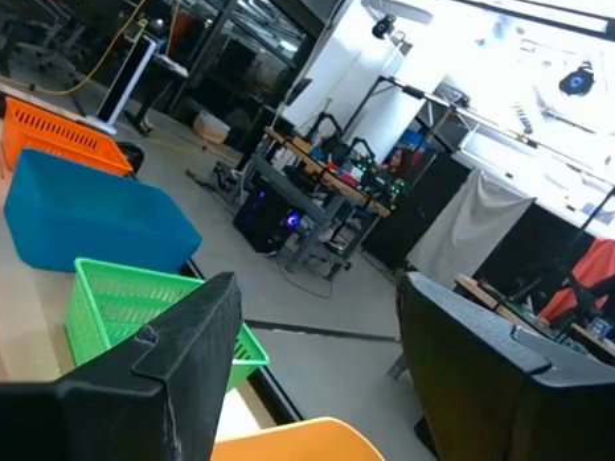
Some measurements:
TCP correction for the green basket @ (x=121, y=296) (m; count right and up as positive) = [-0.15, -0.14]
distance, fingertips to the blue basket @ (x=126, y=235) (m) = 0.36
the green basket @ (x=121, y=296) camera depth (m) = 0.38
